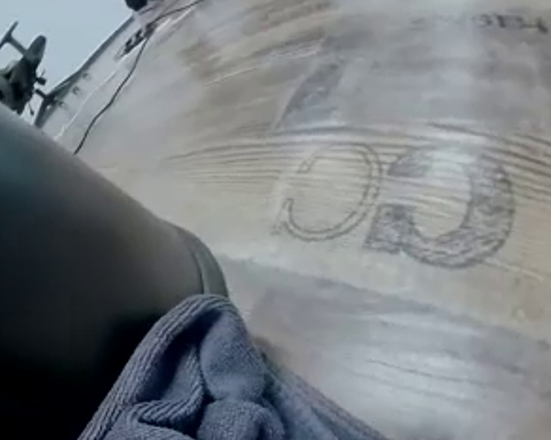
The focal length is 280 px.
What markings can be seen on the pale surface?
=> It has streaky wood-grain lines and large, faded, curved characters, one outlined and one filled in dark.
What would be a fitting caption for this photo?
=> A tilted close-up of a bunched cloth beside a dark, smooth object over a wood-look surface.
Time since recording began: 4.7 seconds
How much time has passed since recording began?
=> 4.7 seconds
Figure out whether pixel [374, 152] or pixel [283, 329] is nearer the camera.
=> pixel [283, 329]
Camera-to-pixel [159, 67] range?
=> 0.55m
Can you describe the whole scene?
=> The view is tilted and shows a pale, wood-grained surface with faded lettering and glare across it. A dark, smooth object fills the left side, with a crumpled ribbed cloth at the bottom. A thin dark cord and some dark items are near the top left.
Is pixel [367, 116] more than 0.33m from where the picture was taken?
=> nope
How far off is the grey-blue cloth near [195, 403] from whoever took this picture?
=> 0.08m
